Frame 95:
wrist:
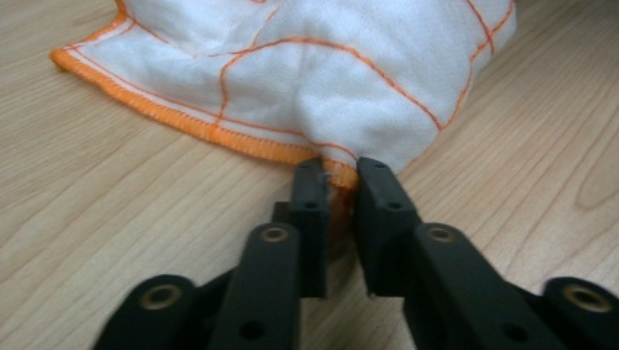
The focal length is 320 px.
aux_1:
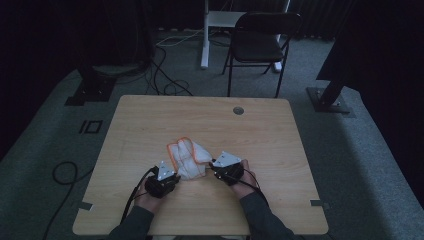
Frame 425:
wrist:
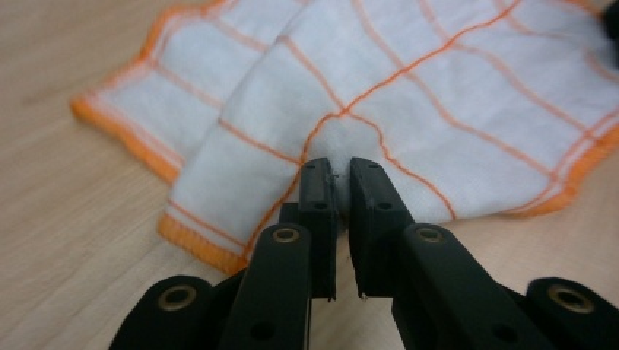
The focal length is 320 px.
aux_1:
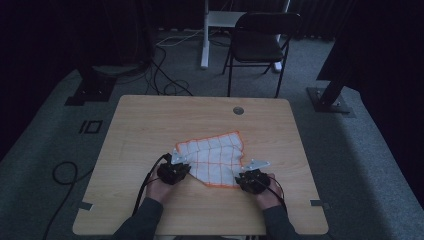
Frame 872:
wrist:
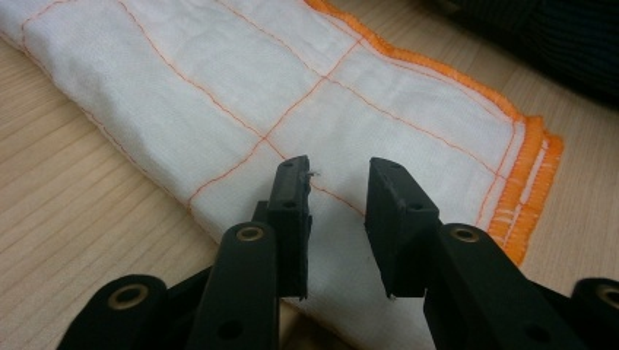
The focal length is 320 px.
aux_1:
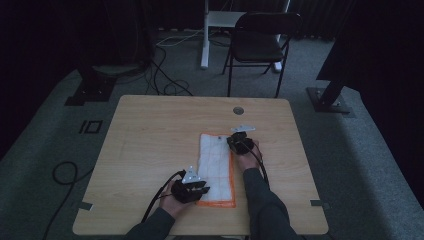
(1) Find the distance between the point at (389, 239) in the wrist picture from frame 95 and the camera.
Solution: 73 millimetres
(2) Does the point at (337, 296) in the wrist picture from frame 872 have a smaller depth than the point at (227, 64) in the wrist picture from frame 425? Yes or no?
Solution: Yes
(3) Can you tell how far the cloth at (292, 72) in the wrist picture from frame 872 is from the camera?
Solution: 146 millimetres
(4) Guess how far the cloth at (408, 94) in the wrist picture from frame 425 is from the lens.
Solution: 151 millimetres
